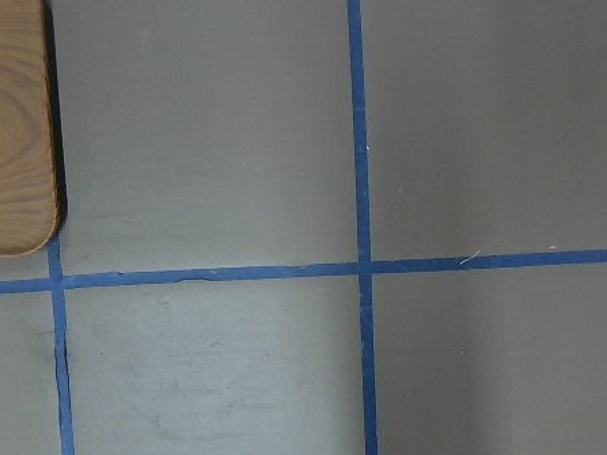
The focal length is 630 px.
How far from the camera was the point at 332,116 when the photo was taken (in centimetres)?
48.5

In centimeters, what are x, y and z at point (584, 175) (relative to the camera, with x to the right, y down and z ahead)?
(21.5, -3.9, 48.2)

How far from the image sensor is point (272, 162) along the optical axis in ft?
1.596

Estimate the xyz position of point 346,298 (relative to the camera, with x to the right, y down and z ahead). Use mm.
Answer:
(34, 55, 488)

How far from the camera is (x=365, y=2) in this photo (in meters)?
0.482

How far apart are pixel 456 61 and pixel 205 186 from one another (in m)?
0.214

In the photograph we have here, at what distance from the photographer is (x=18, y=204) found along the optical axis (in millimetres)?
487

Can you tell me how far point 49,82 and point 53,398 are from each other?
0.812ft

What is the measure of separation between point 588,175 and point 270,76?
10.02 inches

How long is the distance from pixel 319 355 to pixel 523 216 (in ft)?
0.625

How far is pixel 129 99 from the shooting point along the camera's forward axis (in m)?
0.487

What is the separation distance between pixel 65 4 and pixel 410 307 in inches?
13.84

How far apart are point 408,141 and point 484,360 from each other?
0.180 meters

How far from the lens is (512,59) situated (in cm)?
48.1

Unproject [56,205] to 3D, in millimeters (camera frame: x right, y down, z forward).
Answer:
(-188, -16, 479)

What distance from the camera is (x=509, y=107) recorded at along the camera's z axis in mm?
482

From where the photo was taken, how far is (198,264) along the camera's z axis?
489mm

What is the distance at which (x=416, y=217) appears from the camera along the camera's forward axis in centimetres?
48.5
